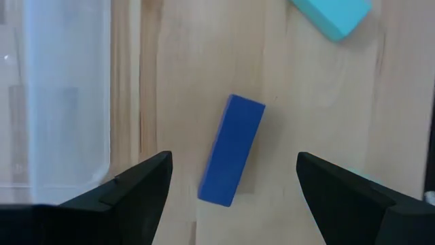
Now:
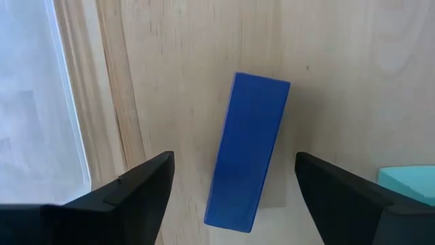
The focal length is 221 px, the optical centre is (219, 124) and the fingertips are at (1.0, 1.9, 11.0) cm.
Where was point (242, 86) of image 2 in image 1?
[235, 104]
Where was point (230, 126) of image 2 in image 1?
[224, 129]
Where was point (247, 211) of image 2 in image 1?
[228, 192]
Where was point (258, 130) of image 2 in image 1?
[243, 133]
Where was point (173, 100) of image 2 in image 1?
[184, 109]
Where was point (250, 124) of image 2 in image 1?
[238, 129]
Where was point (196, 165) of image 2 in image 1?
[194, 159]
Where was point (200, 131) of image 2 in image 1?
[200, 133]
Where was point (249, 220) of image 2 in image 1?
[229, 198]
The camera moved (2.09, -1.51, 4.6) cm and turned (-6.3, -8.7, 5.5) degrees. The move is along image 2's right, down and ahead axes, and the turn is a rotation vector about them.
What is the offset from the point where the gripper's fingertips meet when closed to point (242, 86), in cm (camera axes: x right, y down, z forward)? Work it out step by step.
Match in image 1: (235, 104)
Lens distortion: small
Corrected for the turn = (235, 104) rotated by (6.3, 8.7, -5.5) degrees = (267, 75)
Disparity in x = 267 - 242 = 25 px
Pixels from centre = 267 - 219 = 48 px
Depth = (focal length * move right - pixels from centre * move ahead) / disparity = (221 * 2.09 - 48 * 4.6) / 25 = (461.89 - 220.8) / 25 = 241.09 / 25 = 9.6 cm
Right of the camera = (x - centre x) * depth / focal length = (242 - 219) * 9.6 / 221 = 1.0 cm
Down from the camera = (y - centre y) * depth / focal length = (86 - 124) * 9.6 / 221 = -1.7 cm
From the fingertips = (right, down, depth) - fingertips = (1.0, -1.7, 9.6) - (1.0, 1.9, 11.0) = (0.0, -3.6, -1.4) cm
Would closing now pinch that exact spot? no
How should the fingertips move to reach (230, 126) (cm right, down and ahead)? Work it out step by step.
Match in image 1: (224, 129)
Lens distortion: small
Corrected for the turn = (224, 129) rotated by (6.3, 8.7, -5.5) degrees = (257, 102)
Disparity in x = 257 - 230 = 27 px
Pixels from centre = 257 - 219 = 38 px
Depth = (focal length * move right - pixels from centre * move ahead) / disparity = (221 * 2.09 - 38 * 4.6) / 27 = (461.89 - 174.8) / 27 = 287.09 / 27 = 10.6 cm
Right of the camera = (x - centre x) * depth / focal length = (230 - 219) * 10.6 / 221 = 0.5 cm
Down from the camera = (y - centre y) * depth / focal length = (126 - 124) * 10.6 / 221 = 0.1 cm
From the fingertips = (right, down, depth) - fingertips = (0.5, 0.1, 10.6) - (1.0, 1.9, 11.0) = (-0.5, -1.8, -0.4) cm
Would closing now pinch that exact spot? no
